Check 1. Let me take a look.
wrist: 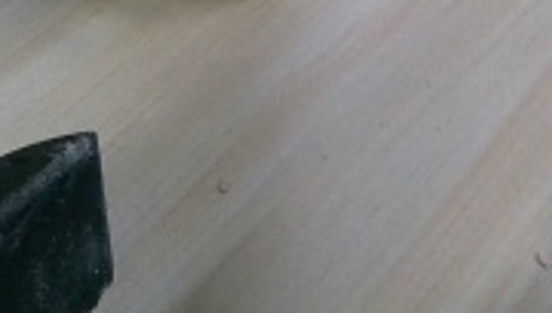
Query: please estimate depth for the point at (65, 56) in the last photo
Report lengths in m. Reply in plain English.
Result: It's about 0.143 m away.
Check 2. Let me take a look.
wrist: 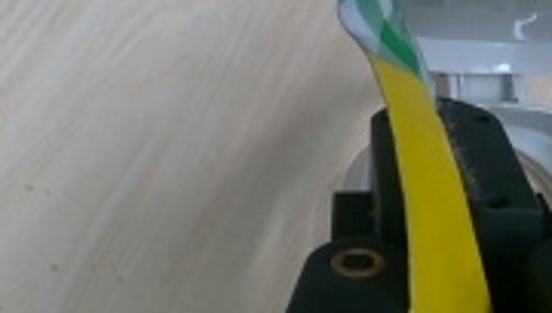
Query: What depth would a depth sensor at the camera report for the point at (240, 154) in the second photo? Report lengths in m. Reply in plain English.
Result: Roughly 0.277 m.
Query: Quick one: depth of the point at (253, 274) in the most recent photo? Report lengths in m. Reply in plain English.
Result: Close to 0.269 m.
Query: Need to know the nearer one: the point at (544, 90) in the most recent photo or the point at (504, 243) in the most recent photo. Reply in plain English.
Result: the point at (504, 243) in the most recent photo
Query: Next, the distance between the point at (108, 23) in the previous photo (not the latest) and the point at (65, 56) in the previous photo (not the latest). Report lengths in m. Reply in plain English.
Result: They're about 0.012 m apart.
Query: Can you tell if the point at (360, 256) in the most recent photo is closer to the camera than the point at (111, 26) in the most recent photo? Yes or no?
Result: yes
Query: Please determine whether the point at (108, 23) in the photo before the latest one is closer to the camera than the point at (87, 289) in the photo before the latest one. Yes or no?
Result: no
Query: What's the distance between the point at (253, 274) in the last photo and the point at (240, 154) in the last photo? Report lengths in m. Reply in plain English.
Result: approx 0.048 m
